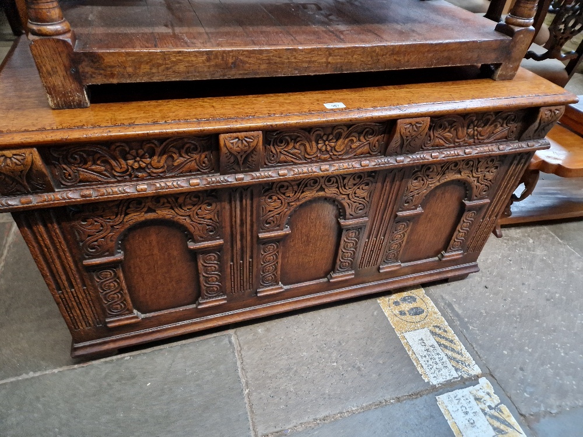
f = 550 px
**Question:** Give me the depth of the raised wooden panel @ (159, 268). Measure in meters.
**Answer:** 1.147 m.

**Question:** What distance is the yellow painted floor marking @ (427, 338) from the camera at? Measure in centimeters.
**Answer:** 135.7 cm.

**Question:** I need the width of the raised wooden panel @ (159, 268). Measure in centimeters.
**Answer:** 17.9 cm.

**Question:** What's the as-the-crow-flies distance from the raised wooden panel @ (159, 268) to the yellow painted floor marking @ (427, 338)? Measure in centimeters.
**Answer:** 66.9 cm.

